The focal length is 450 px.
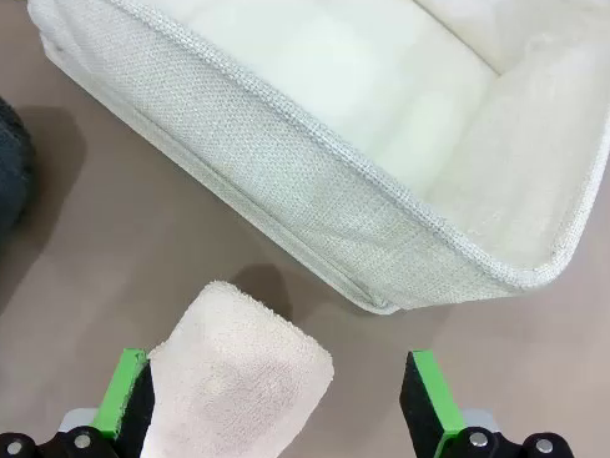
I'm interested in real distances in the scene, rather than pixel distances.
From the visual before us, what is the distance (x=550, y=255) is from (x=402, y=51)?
7.54 inches

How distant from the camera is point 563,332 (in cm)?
29.1

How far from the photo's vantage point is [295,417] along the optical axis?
17.9 centimetres

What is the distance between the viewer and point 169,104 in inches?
6.73

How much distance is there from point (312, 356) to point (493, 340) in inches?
6.08

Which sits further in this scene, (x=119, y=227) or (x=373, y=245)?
(x=119, y=227)

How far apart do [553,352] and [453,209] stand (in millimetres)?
151

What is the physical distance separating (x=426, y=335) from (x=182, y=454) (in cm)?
16.3

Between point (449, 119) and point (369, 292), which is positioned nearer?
point (369, 292)

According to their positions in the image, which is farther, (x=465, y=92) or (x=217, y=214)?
(x=465, y=92)

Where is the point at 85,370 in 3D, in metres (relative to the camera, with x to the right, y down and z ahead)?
(-0.120, 0.077, 0.220)

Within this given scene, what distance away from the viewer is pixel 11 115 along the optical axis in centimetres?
18.4

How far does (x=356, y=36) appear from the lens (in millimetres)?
277

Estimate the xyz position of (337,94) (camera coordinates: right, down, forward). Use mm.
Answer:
(20, -82, 269)

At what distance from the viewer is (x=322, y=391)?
187 millimetres

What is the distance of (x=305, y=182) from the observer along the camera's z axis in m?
0.163

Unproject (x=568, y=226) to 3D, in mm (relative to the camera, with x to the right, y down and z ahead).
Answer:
(95, -1, 145)

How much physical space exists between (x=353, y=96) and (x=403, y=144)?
0.043m

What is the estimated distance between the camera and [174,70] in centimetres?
14.5

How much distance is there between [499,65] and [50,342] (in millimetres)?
347

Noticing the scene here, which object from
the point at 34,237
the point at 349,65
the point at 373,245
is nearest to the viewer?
the point at 373,245

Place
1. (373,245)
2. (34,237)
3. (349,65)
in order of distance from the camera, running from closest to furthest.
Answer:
1. (373,245)
2. (34,237)
3. (349,65)

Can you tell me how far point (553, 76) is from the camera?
232 mm
